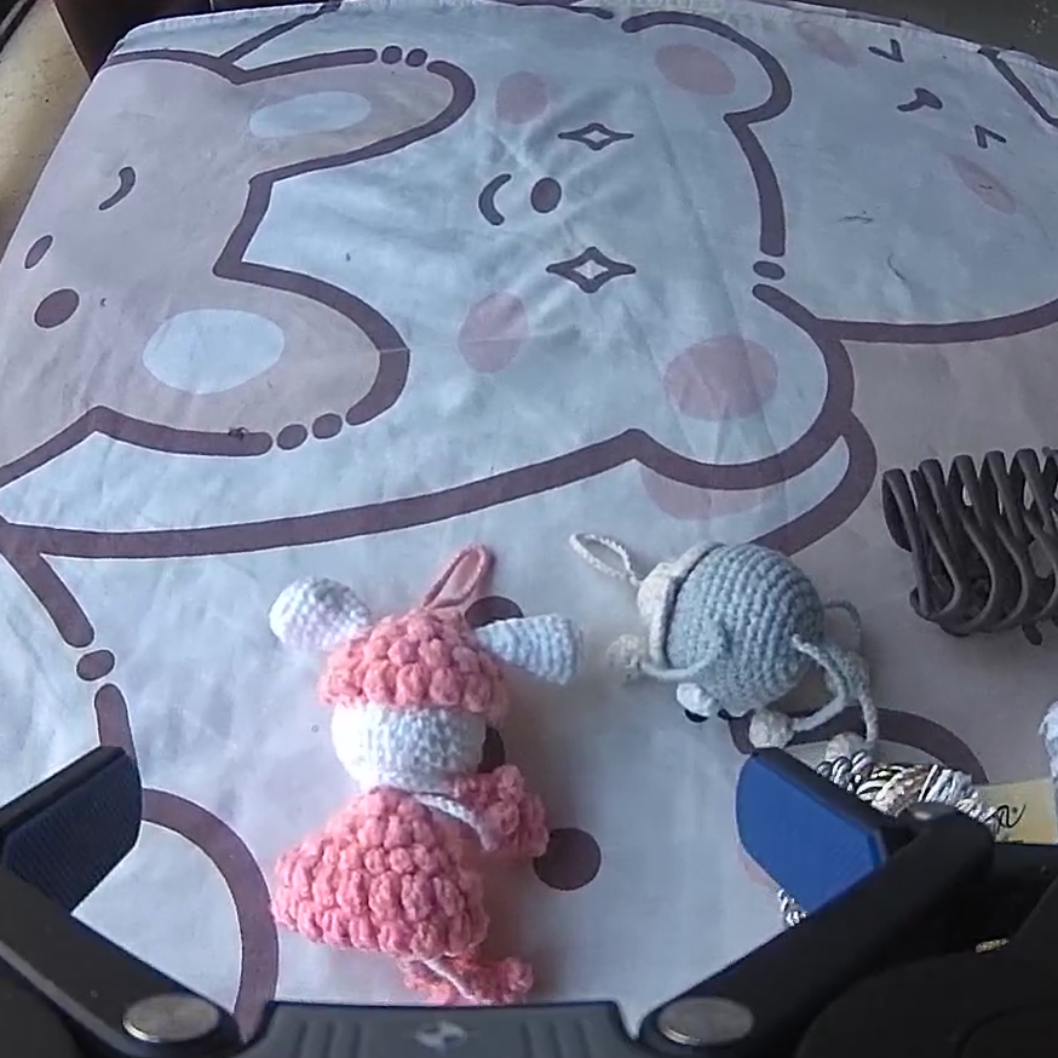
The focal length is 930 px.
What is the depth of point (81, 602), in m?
0.280
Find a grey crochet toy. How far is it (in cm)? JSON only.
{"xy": [732, 615], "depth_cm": 24.0}
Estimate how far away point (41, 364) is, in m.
0.326
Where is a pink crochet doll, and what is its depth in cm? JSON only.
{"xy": [390, 878], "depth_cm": 21.6}
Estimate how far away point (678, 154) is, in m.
0.381
